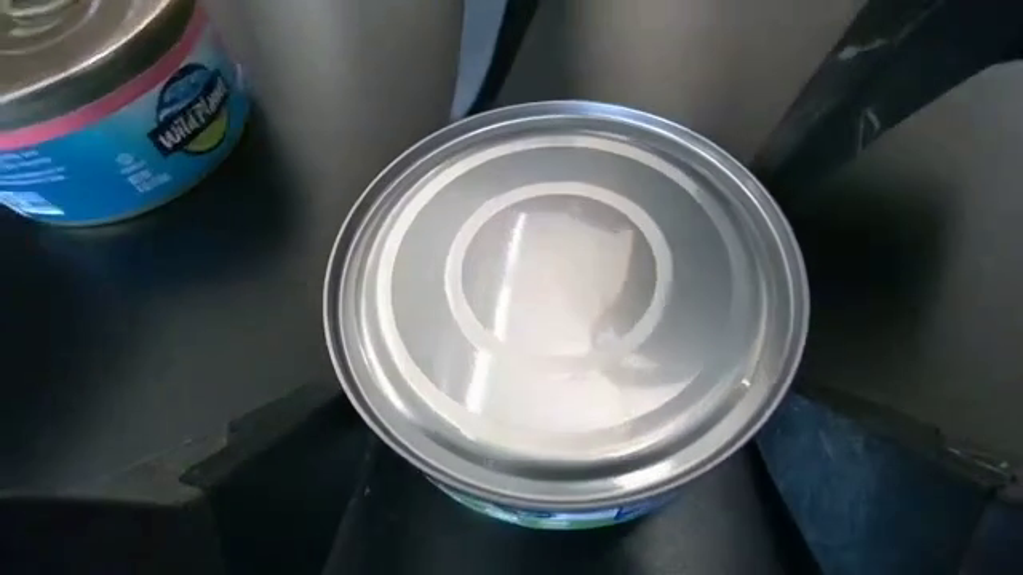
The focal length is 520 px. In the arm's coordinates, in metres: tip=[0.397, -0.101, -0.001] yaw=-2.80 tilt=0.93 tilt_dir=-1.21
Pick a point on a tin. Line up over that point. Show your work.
Tin: pixel (125, 103)
Going straight down, the gripper lands at: (563, 382)
Error right in the image ~ -0.107 m
Error up in the image ~ 0.067 m
Image right, in the arm's axes = (cos(yaw), sin(yaw)) = (cos(-2.80), sin(-2.80)) = (-0.942, -0.335)
Image up, in the arm's axes = (-sin(yaw), cos(yaw)) = (0.335, -0.942)
Move = error right * image right + error up * image up = -0.107 * (-0.942, -0.335) + 0.067 * (0.335, -0.942) = (0.123, -0.027) m
Target = tip + move = (0.397, -0.101) + (0.123, -0.027) = (0.520, -0.128) m
Length of the move = sqrt(0.123**2 + (-0.027)**2) = 0.126 m
Already lined up (within 0.02 m)? 0.126 >= 0.02, so no
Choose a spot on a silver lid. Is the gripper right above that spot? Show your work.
Silver lid: pixel (566, 294)
Going straight down, the gripper lands at: (563, 382)
Error right in the image ~ 0.000 m
Error up in the image ~ 0.003 m
Image right, in the arm's axes = (cos(yaw), sin(yaw)) = (cos(-2.80), sin(-2.80)) = (-0.942, -0.335)
Image up, in the arm's axes = (-sin(yaw), cos(yaw)) = (0.335, -0.942)
Move = error right * image right + error up * image up = 0.000 * (-0.942, -0.335) + 0.003 * (0.335, -0.942) = (0.001, -0.003) m
Target = tip + move = (0.397, -0.101) + (0.001, -0.003) = (0.398, -0.104) m
Length of the move = sqrt(0.001**2 + (-0.003)**2) = 0.003 m
Lined up (within 0.02 m)? 0.003 < 0.02, so yes
